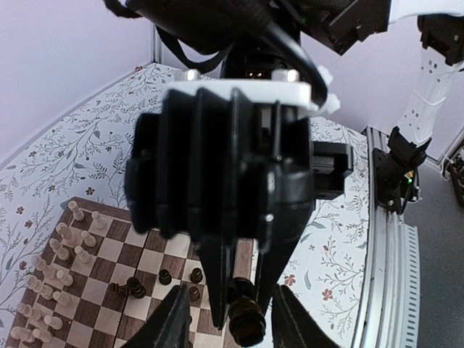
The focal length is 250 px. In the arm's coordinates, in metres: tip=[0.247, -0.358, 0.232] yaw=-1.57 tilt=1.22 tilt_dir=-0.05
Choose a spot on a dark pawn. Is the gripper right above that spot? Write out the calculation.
Dark pawn: pixel (164, 277)
Going straight down, the gripper lands at: (223, 308)
Error right in the picture: about -0.051 m
Error up in the picture: about 0.066 m
Picture right, in the arm's axes = (cos(yaw), sin(yaw)) = (cos(-1.57), sin(-1.57)) = (0.001, -1.000)
Picture up, in the arm's axes = (-sin(yaw), cos(yaw)) = (1.000, 0.001)
Move = error right * picture right + error up * picture up = -0.051 * (0.001, -1.000) + 0.066 * (1.000, 0.001) = (0.066, 0.051) m
Goal = tip + move = (0.247, -0.358) + (0.066, 0.051) = (0.313, -0.307) m
Distance to move = sqrt(0.066^2 + 0.051^2) = 0.083 m
Lined up (within 0.02 m)? 0.083 >= 0.02, so no
